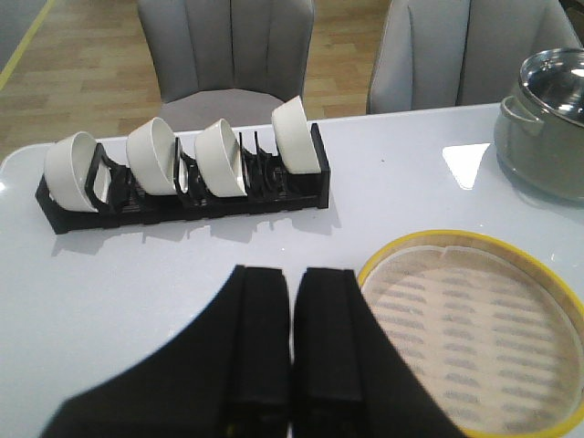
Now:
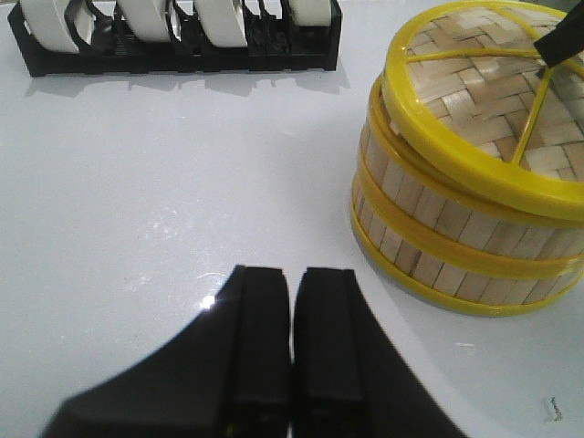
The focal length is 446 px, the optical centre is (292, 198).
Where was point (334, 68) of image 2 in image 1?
[326, 206]
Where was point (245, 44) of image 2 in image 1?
[243, 193]
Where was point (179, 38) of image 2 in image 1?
[185, 189]
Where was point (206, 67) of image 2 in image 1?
[211, 213]
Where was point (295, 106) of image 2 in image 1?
[291, 251]
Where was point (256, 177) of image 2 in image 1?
hidden
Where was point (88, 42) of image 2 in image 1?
[104, 200]
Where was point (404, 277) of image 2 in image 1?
out of view
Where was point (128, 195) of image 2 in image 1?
hidden
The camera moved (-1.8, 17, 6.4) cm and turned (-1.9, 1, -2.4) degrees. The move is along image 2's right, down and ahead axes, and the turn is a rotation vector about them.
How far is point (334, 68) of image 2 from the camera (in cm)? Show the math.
Same point in image 1: (326, 206)
Lens distortion: small
Without the rotation = (326, 206) rotated by (1.9, -1, 2.4) degrees = (318, 192)
Parallax in y = 192 - 68 = 124 px
Pixels from centre = 192 - 198 = -6 px
Depth = (focal length * move down - pixels from centre * move ahead) / parallax = (446 * 17 - (-6) * 6.4) / 124 = (7582 - (-38.4)) / 124 = 7620.4 / 124 = 61.5 cm
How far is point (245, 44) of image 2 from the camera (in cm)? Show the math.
Same point in image 1: (243, 193)
Lens distortion: small
Without the rotation = (243, 193) rotated by (1.9, -1, 2.4) degrees = (236, 176)
Parallax in y = 176 - 44 = 132 px
Pixels from centre = 176 - 198 = -22 px
Depth = (focal length * move down - pixels from centre * move ahead) / parallax = (446 * 17 - (-22) * 6.4) / 132 = (7582 - (-140.8)) / 132 = 7722.8 / 132 = 58.5 cm
